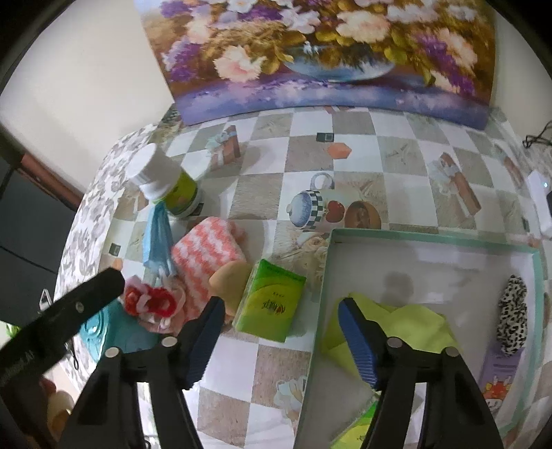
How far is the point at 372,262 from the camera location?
0.632 feet

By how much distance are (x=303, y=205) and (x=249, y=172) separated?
0.306ft

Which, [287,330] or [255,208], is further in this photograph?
[255,208]

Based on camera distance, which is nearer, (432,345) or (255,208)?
(432,345)

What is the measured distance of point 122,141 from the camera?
1.518 ft

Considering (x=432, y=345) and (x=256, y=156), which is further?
(x=256, y=156)

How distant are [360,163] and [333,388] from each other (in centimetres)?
25.2

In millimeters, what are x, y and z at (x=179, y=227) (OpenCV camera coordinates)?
(-139, -22, 270)

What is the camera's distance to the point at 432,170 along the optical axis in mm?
210

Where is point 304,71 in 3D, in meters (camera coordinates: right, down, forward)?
(0.039, -0.267, 0.248)

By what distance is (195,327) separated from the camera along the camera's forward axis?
0.084 meters

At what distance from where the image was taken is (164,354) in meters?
0.065

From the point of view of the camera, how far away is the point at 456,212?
0.186 meters

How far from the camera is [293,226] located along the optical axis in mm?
230

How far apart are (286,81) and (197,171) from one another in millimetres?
206

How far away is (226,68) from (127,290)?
35.2 cm

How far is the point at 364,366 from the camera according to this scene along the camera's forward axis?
0.235 ft

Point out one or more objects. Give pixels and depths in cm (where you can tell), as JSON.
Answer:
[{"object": "box", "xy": [428, 238], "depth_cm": 16.5}, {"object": "table", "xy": [262, 193], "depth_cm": 25.6}, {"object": "spotted scrunchie", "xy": [514, 321]}, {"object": "yellow cloth", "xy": [414, 325], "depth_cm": 14.9}, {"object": "tissue pack", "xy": [272, 304], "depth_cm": 17.3}, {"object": "green packet", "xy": [355, 431]}]
